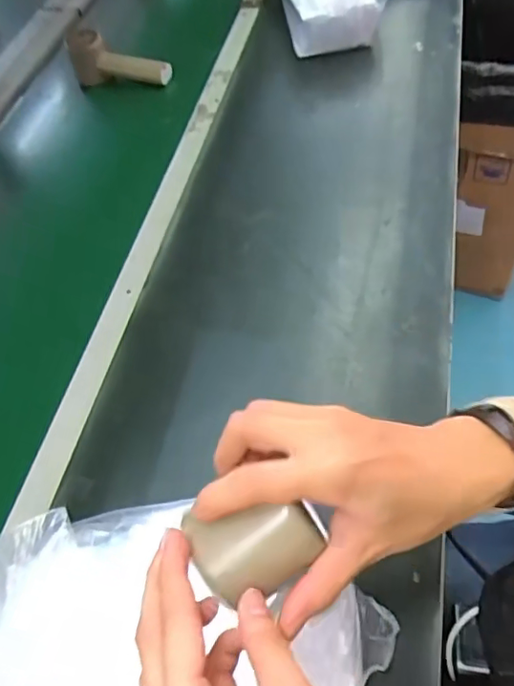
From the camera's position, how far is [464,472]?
0.923ft

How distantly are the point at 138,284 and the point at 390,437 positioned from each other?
36.6 cm

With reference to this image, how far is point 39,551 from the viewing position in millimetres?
413

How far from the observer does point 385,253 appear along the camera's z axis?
54.5 cm

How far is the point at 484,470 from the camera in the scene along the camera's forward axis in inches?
11.26

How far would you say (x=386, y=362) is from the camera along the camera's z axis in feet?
1.60

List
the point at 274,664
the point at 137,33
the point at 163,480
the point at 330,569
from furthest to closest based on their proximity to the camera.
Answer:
the point at 137,33, the point at 163,480, the point at 330,569, the point at 274,664

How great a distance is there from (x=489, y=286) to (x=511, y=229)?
176mm

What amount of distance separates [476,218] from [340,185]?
688 mm

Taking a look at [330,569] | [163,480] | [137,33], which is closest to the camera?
[330,569]

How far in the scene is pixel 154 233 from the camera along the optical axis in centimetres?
61.5

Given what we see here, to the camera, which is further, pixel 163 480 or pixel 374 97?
pixel 374 97

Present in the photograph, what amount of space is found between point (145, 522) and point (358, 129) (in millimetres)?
518

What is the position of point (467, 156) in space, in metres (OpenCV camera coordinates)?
(0.417, -0.370, 1.088)

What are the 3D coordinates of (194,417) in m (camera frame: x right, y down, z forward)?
(-0.055, 0.065, 0.486)

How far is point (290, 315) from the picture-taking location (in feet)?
1.70

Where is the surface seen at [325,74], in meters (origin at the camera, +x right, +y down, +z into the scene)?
(0.092, -0.364, 0.743)

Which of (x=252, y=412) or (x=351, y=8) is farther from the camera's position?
(x=351, y=8)

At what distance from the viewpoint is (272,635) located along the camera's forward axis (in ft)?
0.78

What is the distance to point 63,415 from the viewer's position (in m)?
0.48

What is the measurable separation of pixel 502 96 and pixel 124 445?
87.2 cm

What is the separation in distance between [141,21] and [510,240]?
115.4 cm
